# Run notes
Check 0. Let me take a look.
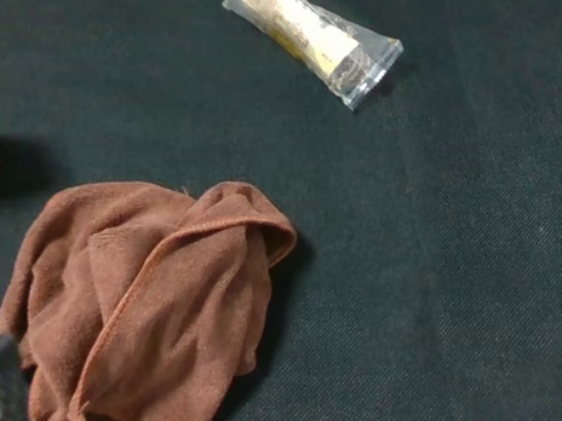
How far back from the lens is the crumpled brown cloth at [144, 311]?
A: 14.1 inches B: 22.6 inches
A
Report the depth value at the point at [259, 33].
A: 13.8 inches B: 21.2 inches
B
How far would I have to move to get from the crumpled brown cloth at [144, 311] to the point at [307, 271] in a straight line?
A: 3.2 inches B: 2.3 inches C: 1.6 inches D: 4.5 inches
D
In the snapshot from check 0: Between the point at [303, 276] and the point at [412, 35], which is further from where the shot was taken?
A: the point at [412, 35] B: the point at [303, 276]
A
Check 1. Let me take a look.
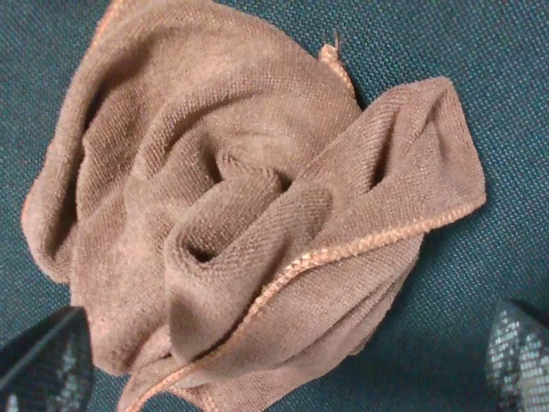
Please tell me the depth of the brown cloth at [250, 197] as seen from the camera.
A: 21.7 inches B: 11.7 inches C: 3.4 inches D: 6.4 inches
D
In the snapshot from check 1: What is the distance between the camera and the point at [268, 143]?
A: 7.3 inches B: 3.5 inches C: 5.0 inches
A
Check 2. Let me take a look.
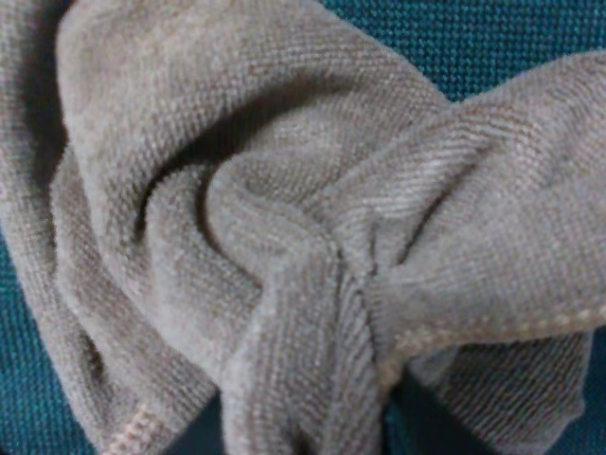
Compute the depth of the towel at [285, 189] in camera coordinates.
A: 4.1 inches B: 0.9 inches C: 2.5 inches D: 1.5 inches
A
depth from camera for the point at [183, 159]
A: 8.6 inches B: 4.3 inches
B
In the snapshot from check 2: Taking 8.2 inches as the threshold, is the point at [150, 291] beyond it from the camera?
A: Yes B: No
B
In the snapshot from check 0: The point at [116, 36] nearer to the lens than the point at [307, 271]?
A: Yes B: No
B
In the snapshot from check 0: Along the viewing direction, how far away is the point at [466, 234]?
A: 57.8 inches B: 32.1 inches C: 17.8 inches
C
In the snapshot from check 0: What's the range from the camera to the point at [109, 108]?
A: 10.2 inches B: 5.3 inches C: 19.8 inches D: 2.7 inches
C
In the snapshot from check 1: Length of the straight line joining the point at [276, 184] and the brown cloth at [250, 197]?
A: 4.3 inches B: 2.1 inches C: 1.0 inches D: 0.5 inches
D
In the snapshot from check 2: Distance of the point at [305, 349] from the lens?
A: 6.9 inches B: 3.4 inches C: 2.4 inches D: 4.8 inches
B
